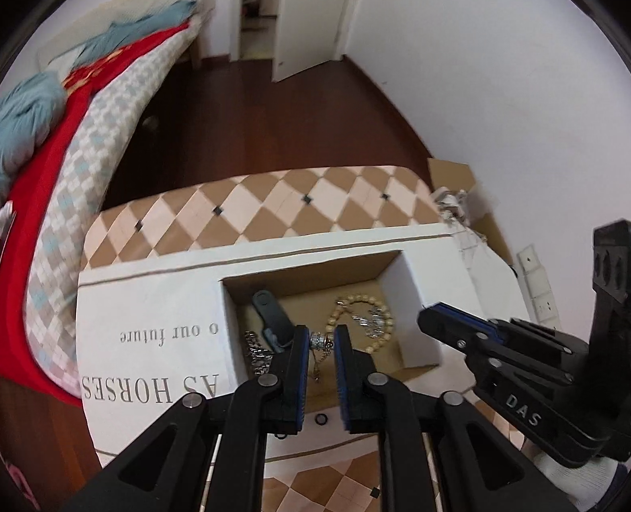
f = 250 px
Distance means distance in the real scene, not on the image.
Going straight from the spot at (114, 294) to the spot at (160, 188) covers 0.785 m.
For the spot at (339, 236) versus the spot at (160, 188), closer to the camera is the spot at (339, 236).
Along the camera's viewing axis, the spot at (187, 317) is 0.242 m out.
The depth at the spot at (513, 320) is 0.134 m.
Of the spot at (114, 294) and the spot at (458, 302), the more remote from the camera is the spot at (458, 302).
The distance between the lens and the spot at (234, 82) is 1.286 m.
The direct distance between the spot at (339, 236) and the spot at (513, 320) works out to 0.227 m.
